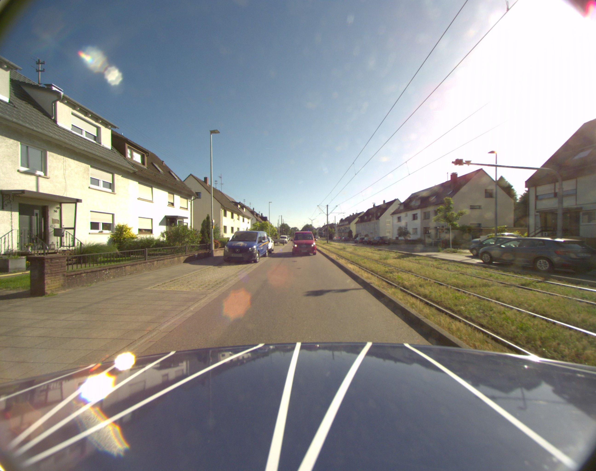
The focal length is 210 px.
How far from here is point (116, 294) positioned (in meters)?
5.81

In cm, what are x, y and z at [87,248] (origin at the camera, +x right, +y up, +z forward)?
(-1093, -54, 1078)

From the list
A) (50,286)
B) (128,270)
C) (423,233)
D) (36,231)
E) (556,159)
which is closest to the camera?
(50,286)

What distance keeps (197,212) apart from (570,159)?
1672 inches

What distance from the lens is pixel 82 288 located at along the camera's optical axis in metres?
5.96

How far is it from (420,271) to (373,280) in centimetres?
334

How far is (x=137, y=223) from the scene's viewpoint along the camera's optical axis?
617 inches

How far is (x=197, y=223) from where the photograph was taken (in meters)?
32.6

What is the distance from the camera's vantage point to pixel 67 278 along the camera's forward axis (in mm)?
5690

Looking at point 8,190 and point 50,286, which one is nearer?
point 50,286

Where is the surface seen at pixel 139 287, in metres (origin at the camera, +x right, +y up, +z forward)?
(-4.97, -1.55, 6.50)

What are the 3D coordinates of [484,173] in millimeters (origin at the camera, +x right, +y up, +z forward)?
(27788, 9613, 31400)

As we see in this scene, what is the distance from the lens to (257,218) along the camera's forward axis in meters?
61.8

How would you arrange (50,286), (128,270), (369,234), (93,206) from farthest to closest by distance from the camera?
(369,234), (93,206), (128,270), (50,286)

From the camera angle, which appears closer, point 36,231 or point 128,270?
point 128,270

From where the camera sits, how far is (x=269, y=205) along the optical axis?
44045 mm

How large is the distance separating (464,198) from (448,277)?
30785 millimetres

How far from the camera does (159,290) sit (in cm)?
640

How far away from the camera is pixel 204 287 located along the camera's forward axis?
6885mm

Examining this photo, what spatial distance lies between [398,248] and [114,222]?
2911 centimetres

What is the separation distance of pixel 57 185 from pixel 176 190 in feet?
33.6

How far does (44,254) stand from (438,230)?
3559cm

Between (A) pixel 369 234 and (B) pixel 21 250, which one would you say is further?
(A) pixel 369 234
